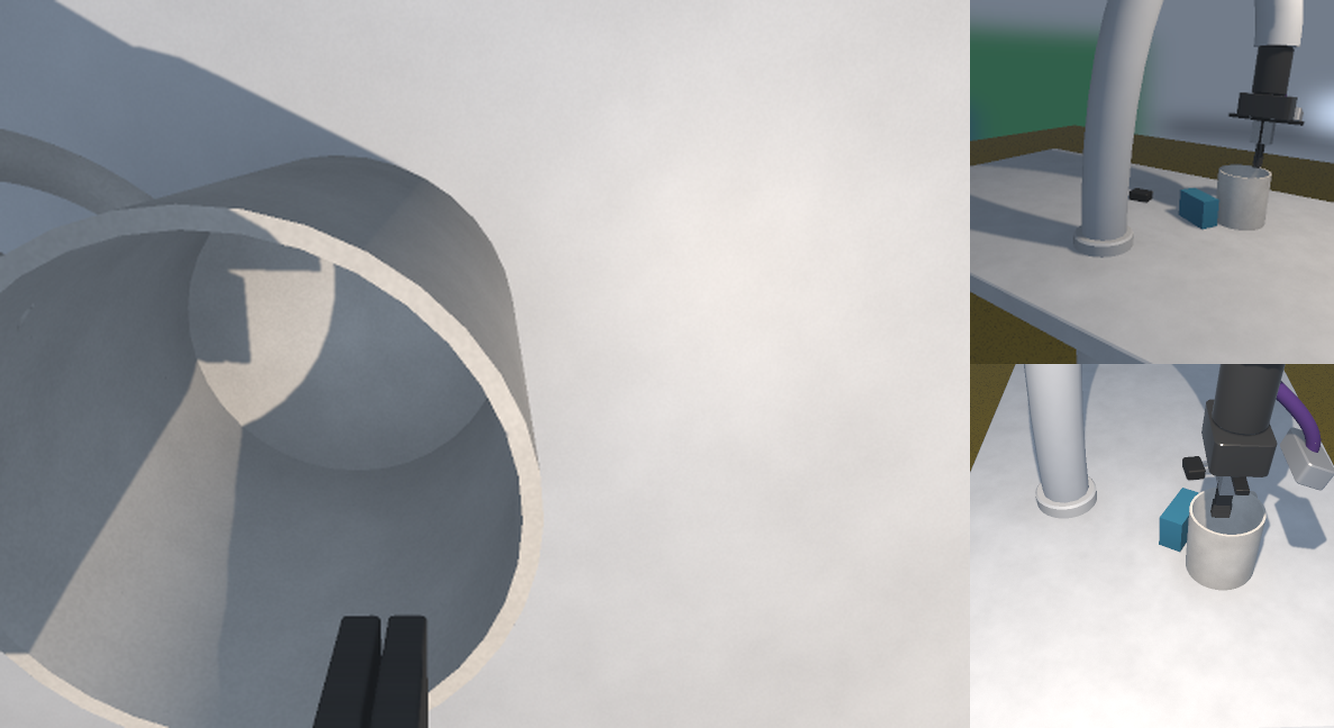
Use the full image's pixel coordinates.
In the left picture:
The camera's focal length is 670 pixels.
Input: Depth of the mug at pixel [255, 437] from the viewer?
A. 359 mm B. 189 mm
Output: B
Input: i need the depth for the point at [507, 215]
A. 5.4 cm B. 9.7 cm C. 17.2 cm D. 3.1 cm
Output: C
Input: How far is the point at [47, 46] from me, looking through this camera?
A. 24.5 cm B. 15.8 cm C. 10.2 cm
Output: B
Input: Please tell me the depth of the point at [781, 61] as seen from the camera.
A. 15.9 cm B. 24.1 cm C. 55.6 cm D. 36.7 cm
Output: A
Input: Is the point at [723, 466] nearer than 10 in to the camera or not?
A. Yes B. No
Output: A
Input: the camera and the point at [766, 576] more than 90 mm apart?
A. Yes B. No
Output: A
